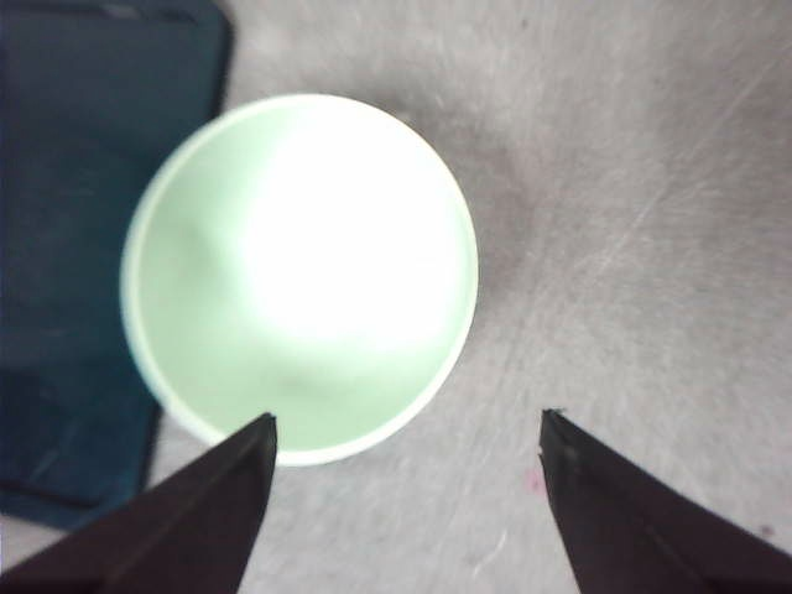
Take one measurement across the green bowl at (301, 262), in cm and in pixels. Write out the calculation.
Physical span ≈ 13.7 cm
Edge pixels: (131, 226), (468, 327)
Span in pixels = √((468 - 131)² + (327 - 226)²) = 352 px
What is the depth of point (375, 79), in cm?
26.5
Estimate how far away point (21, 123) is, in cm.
29.1
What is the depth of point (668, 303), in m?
0.237
